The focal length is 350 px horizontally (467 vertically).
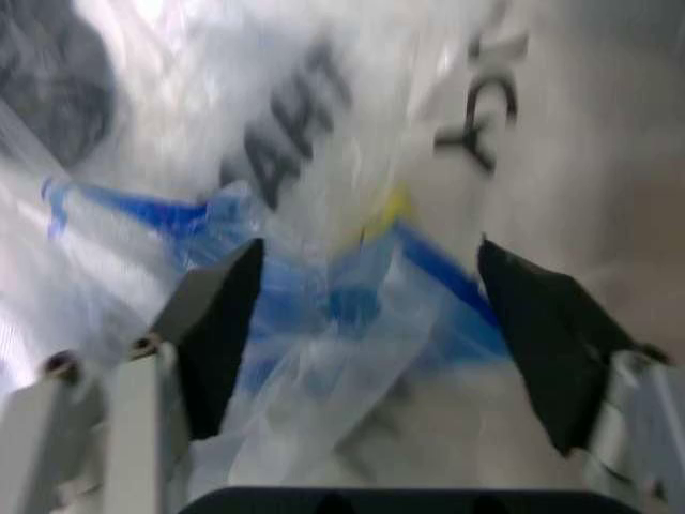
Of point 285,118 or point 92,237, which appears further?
point 285,118

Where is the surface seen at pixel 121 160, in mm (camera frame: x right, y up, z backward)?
(-90, 31, -142)

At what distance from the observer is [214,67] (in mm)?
159

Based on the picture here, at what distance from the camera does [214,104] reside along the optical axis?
0.158 m

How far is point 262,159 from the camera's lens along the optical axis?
0.163 meters

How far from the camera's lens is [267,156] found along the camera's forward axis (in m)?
0.163

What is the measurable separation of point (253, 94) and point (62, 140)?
77 mm

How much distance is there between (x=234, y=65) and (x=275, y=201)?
51 mm

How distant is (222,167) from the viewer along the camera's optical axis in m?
0.157

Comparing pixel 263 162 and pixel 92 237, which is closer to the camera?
pixel 92 237

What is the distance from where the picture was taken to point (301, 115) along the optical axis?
6.65 inches

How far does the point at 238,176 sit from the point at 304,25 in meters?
0.067

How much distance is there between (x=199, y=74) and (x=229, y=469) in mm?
129

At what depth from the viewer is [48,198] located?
12.9cm

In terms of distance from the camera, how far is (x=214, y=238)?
149 millimetres

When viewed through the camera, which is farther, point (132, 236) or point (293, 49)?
point (293, 49)

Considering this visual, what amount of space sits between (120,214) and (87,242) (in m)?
0.014

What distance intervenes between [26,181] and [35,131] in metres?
0.016

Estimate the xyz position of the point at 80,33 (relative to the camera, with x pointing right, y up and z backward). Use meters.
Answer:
(-0.105, 0.069, -0.140)

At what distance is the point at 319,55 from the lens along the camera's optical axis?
17.3 centimetres

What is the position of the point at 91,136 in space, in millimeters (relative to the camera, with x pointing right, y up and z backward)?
(-100, 37, -139)
